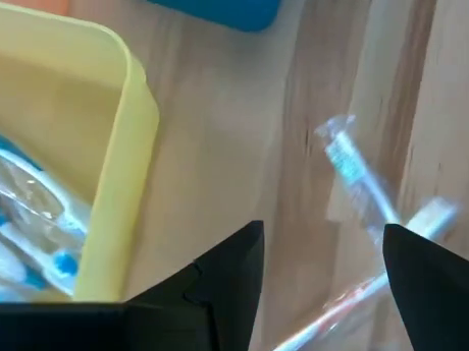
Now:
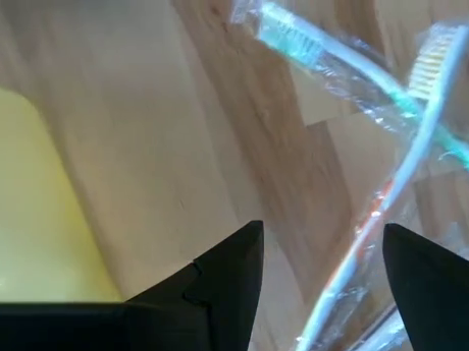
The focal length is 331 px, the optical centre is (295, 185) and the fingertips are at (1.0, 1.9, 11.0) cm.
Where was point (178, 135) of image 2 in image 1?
[239, 182]
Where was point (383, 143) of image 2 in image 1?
[372, 257]
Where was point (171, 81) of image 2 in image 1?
[255, 146]
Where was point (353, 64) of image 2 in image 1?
[375, 196]
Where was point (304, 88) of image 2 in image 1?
[337, 195]
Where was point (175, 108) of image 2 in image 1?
[247, 164]
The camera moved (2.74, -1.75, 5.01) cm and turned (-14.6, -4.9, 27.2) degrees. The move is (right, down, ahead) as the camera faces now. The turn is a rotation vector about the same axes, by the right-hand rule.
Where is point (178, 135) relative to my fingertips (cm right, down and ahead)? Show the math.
Same point in image 1: (239, 182)
Lens distortion: small
With the camera's turn undone = (239, 182) rotated by (14.6, 4.9, -27.2) degrees = (251, 119)
Disparity in x = 251 - 178 = 73 px
Pixels from centre = 251 - 295 = -44 px
Depth = (focal length * move right - pixels from centre * move ahead) / disparity = (331 * 2.74 - (-44) * 5.01) / 73 = (906.94 - (-220.44)) / 73 = 1127.38 / 73 = 15.4 cm
Right of the camera = (x - centre x) * depth / focal length = (178 - 295) * 15.4 / 331 = -5.4 cm
Down from the camera = (y - centre y) * depth / focal length = (135 - 185) * 15.4 / 331 = -2.3 cm
From the fingertips = (right, down, depth) - fingertips = (-5.4, -2.3, 15.4) - (1.0, 1.9, 11.0) = (-6.4, -4.2, 4.4) cm
Would the fingertips close on that exact spot? no
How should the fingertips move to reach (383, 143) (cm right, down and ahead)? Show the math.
Same point in image 1: (372, 257)
Lens distortion: small
With the camera's turn undone = (372, 257) rotated by (14.6, 4.9, -27.2) degrees = (406, 125)
Disparity in x = 406 - 383 = 23 px
Pixels from centre = 406 - 295 = 111 px
Depth = (focal length * move right - pixels from centre * move ahead) / disparity = (331 * 2.74 - 111 * 5.01) / 23 = (906.94 - 556.11) / 23 = 350.83 / 23 = 15.3 cm
Right of the camera = (x - centre x) * depth / focal length = (383 - 295) * 15.3 / 331 = 4.1 cm
Down from the camera = (y - centre y) * depth / focal length = (143 - 185) * 15.3 / 331 = -1.9 cm
From the fingertips = (right, down, depth) - fingertips = (4.1, -1.9, 15.3) - (1.0, 1.9, 11.0) = (3.1, -3.8, 4.3) cm
Would the fingertips close on that exact spot? no
